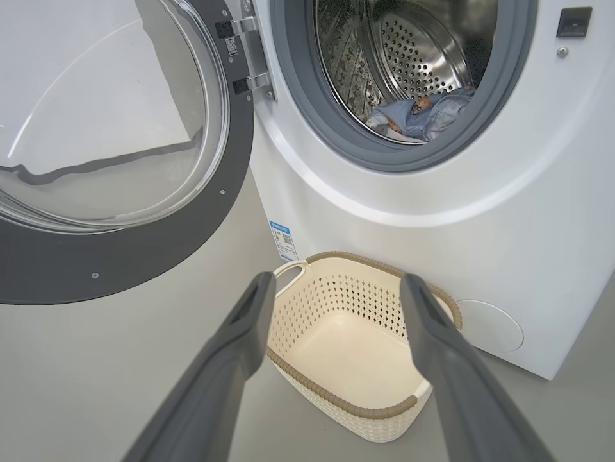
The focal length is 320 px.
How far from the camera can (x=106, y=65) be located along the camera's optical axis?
1.215 ft

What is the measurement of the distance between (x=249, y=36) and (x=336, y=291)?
16.93 inches

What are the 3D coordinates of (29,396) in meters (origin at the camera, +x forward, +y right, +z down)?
(0.569, -0.493, 0.293)

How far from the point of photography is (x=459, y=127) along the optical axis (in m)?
0.331

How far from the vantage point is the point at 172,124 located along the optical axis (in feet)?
1.422

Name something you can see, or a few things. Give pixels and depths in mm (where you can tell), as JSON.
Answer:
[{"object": "drum", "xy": [423, 51], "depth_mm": 605}, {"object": "blue label sticker", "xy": [284, 239], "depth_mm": 706}, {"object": "clothes", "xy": [423, 118], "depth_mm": 494}, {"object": "washing machine door", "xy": [78, 263]}]

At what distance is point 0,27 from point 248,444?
548mm

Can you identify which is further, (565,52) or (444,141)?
(444,141)

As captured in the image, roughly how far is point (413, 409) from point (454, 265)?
0.617 ft

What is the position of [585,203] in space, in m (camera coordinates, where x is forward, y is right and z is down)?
(0.269, 0.255, -0.025)

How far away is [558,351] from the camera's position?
367 mm

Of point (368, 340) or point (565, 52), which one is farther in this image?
point (368, 340)

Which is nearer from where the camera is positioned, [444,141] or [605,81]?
[605,81]

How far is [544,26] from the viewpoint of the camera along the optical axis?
0.782 ft

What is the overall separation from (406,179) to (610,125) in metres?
0.217

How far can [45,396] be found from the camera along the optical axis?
0.561 meters

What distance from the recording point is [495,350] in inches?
17.22

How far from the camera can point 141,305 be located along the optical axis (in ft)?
2.381
